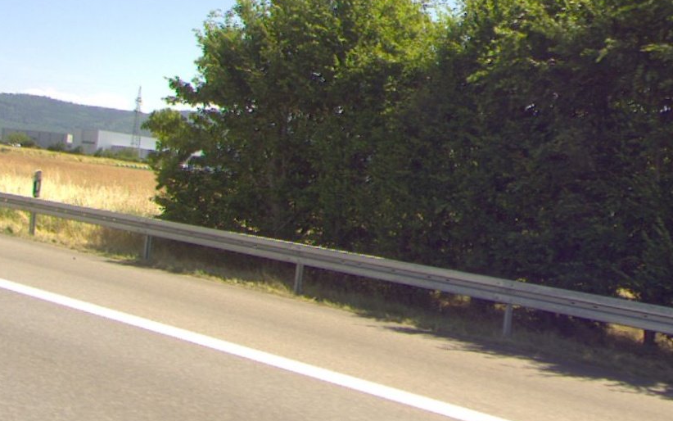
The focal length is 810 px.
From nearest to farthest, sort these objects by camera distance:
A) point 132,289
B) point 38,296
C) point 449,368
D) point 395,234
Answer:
point 449,368 → point 38,296 → point 132,289 → point 395,234

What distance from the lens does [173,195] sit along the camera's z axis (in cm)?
1808

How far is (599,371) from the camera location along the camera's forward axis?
8.73 m

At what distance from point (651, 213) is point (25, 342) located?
8.02 meters

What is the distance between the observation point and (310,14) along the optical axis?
52.8 ft

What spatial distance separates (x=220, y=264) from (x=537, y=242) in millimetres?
7512

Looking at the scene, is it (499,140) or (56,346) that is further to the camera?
(499,140)

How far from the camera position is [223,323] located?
9605 mm

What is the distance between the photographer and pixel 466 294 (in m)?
11.0

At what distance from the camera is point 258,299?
40.0 ft

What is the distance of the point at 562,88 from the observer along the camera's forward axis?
1215 cm

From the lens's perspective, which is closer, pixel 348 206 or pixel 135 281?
pixel 135 281

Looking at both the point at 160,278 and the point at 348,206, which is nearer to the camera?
the point at 160,278

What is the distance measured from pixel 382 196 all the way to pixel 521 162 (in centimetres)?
309

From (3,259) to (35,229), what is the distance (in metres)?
5.38

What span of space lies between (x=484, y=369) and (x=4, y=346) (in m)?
4.26

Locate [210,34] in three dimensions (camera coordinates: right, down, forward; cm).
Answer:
(-252, -355, 1814)

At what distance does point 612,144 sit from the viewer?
38.8 ft

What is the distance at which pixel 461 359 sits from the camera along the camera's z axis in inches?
341

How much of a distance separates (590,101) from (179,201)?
364 inches

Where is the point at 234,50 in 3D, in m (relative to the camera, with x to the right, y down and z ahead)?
(-1.95, -3.10, 17.25)

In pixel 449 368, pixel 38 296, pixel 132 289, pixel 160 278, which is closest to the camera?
pixel 449 368

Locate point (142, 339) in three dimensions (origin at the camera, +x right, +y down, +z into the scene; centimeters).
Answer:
(-179, 118, 826)
